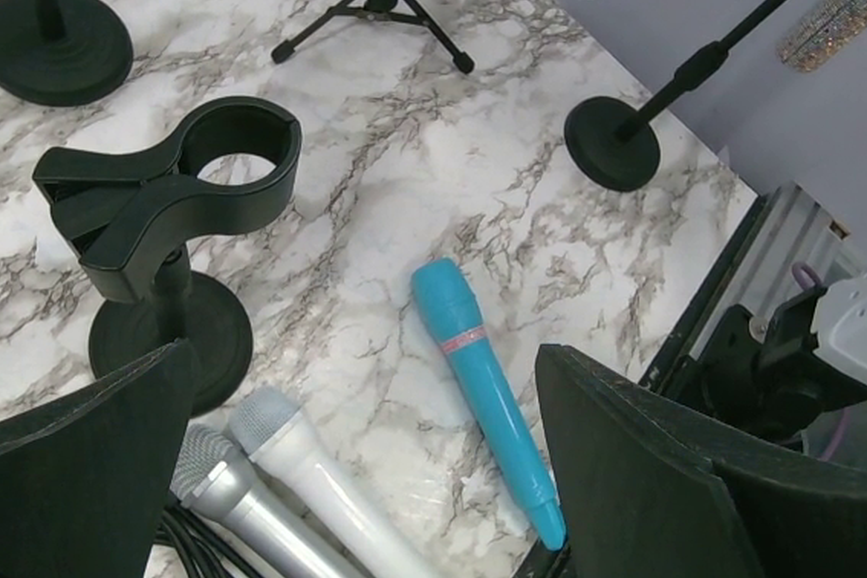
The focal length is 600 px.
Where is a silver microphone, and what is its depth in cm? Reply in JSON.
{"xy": [216, 483], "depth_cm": 36.3}
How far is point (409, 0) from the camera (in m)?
0.586
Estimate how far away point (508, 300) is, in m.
0.529
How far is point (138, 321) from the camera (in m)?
0.411
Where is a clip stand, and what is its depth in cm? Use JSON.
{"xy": [127, 210], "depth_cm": 21.2}
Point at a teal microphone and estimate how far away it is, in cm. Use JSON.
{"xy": [444, 294], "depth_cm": 46.5}
